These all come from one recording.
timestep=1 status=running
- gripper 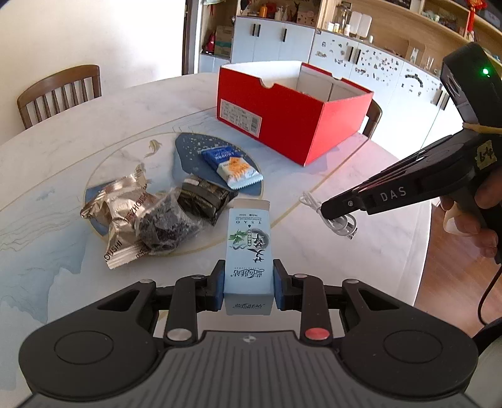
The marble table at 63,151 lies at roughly three hundred thirty-five millimetres from the camera.
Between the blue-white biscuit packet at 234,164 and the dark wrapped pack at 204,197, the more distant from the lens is the blue-white biscuit packet.
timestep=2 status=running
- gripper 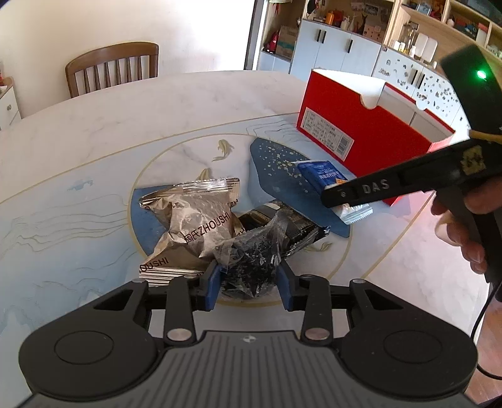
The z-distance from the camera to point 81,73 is six hundred ninety-one millimetres.
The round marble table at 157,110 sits three hundred seventy-four millimetres from the camera.
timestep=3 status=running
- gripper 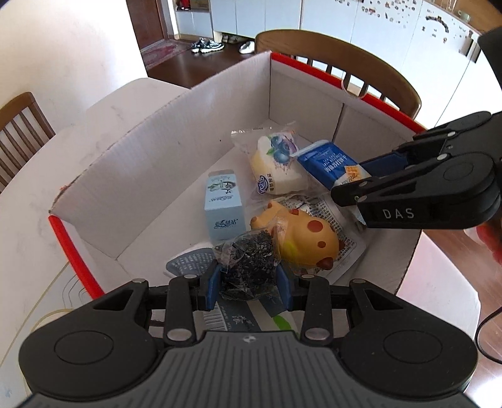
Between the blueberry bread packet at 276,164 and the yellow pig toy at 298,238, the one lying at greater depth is the blueberry bread packet.
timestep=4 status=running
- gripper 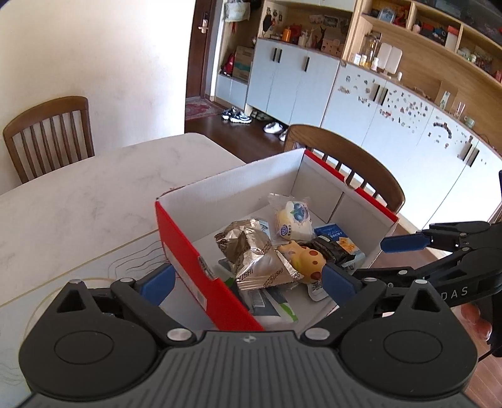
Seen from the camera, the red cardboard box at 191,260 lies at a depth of two hundred thirty-four millimetres.
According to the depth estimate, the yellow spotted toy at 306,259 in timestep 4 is two hundred ninety-two millimetres from the camera.
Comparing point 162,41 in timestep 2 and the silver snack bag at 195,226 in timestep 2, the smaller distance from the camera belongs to the silver snack bag at 195,226 in timestep 2.
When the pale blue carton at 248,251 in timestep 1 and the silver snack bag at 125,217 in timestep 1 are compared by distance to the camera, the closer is the pale blue carton.
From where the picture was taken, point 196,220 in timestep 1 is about two hundred forty-eight millimetres away.
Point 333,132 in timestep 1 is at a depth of three hundred seventy-three millimetres.
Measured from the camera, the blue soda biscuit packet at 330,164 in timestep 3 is two hundred two millimetres away.
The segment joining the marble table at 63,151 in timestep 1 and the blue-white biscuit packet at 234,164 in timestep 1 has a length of three hundred forty-one millimetres.
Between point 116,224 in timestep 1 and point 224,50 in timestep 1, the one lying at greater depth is point 224,50 in timestep 1.
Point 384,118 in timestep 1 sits one thousand six hundred fifty-one millimetres from the camera.
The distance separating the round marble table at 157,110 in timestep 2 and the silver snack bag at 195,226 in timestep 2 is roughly three hundred eighteen millimetres.
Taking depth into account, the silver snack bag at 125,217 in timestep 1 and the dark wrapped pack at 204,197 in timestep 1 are eighty-eight millimetres apart.
